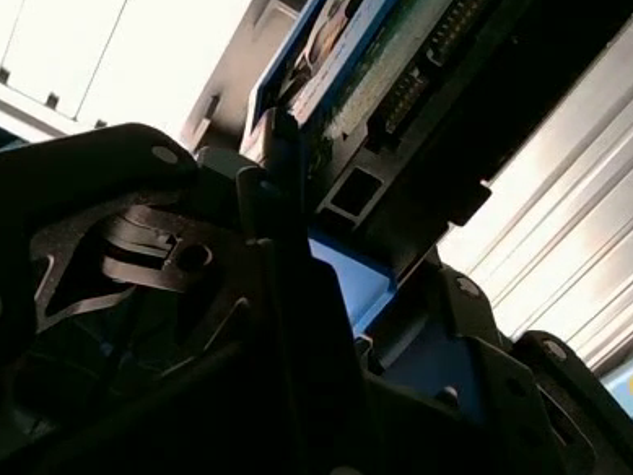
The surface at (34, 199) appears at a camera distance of 86 millimeters.
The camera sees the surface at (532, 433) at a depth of 93 millimeters.
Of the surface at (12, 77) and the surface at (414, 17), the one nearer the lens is the surface at (414, 17).
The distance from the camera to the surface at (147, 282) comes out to 109 millimeters.
